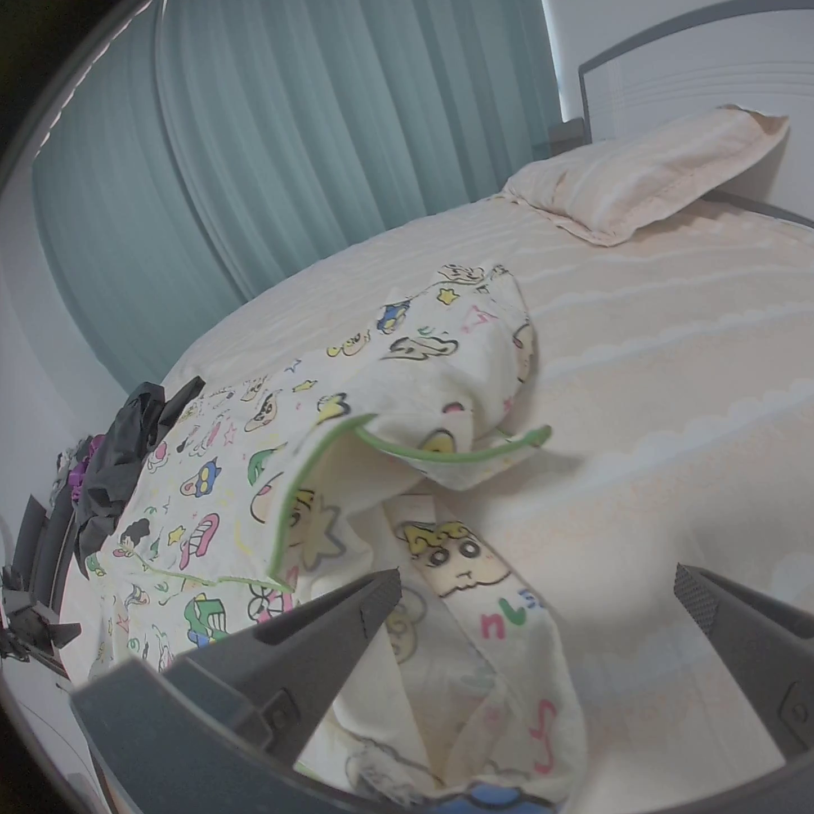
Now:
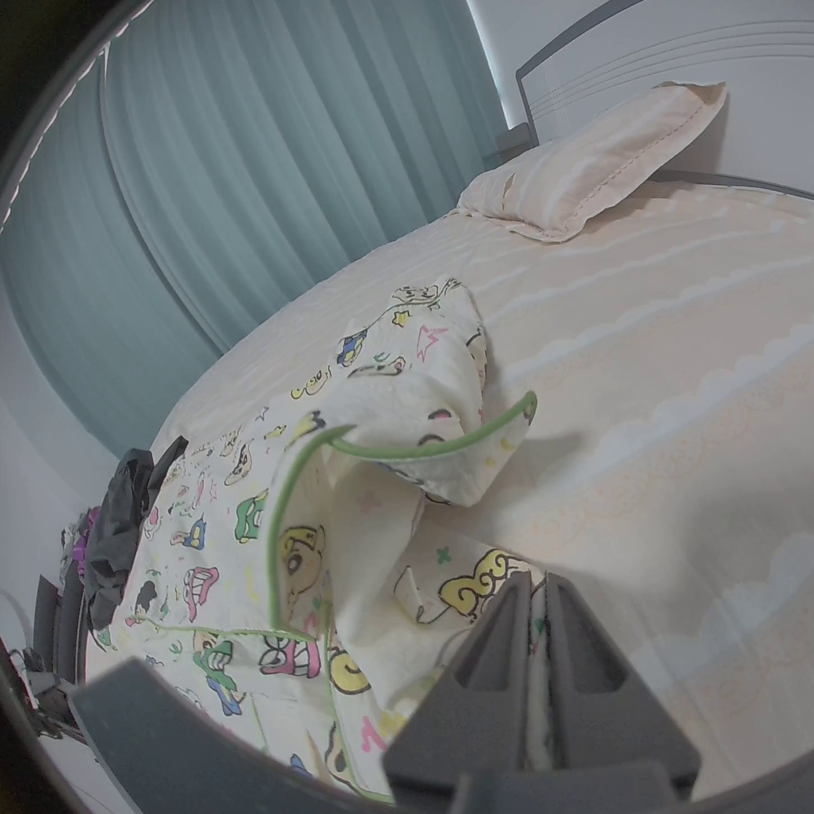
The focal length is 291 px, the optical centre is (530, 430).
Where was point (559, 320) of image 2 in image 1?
[604, 324]
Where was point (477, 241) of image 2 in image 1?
[523, 230]
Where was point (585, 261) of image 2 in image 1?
[631, 270]
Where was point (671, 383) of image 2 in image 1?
[704, 402]
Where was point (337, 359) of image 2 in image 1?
[377, 325]
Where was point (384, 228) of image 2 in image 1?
[424, 197]
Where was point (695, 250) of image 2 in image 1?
[737, 278]
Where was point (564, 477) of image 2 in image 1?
[600, 472]
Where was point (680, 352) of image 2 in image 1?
[714, 375]
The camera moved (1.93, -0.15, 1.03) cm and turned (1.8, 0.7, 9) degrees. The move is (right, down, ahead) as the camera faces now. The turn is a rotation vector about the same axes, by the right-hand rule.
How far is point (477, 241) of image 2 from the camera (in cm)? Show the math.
Same point in image 1: (523, 230)
Lens distortion: too large to triangulate
Depth by eye ≈ 41.3 cm
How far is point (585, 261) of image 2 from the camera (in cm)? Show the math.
Same point in image 1: (631, 270)
Lens distortion: too large to triangulate
Depth by eye ≈ 26.0 cm
